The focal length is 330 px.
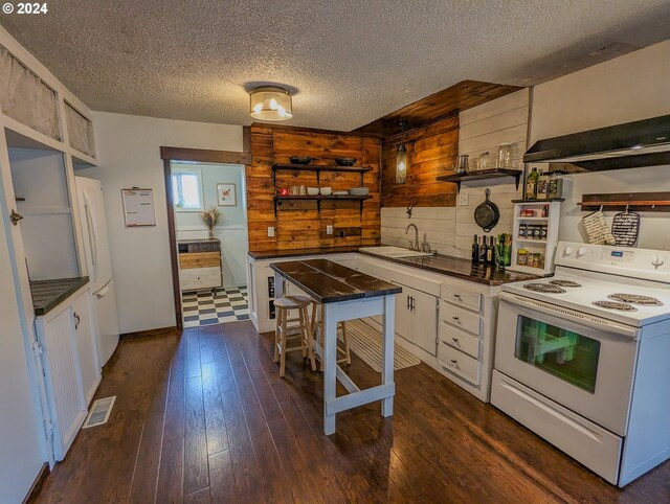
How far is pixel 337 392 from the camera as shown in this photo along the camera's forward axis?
8.23 feet

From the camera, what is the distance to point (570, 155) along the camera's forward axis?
202 cm

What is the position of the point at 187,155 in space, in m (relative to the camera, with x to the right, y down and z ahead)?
(-1.60, -1.06, 3.56)

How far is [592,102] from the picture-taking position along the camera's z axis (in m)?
2.18

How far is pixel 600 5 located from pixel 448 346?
2248 millimetres

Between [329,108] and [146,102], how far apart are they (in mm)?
1661

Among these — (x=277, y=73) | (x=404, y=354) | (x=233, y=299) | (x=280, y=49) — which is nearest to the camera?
(x=280, y=49)

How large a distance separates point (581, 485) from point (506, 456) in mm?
342

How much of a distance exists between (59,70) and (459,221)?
342cm

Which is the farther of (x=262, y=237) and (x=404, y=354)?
(x=262, y=237)

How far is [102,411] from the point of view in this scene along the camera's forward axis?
230 centimetres

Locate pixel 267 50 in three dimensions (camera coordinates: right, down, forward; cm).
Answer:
(-40, -120, 195)

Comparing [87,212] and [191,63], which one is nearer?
[191,63]

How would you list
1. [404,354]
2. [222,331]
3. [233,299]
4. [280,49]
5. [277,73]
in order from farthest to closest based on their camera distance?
1. [233,299]
2. [222,331]
3. [404,354]
4. [277,73]
5. [280,49]

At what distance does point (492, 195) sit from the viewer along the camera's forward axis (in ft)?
9.55

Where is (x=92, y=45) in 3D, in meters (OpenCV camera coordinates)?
(-1.40, -1.19, 1.88)

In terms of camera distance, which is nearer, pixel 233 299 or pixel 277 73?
pixel 277 73

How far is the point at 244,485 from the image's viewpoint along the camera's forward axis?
1664mm

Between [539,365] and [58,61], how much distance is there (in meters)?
3.55

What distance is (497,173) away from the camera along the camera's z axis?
102 inches

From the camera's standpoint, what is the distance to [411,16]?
5.32ft

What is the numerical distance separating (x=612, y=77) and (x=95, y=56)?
3.24 metres

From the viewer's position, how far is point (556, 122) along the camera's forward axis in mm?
2385
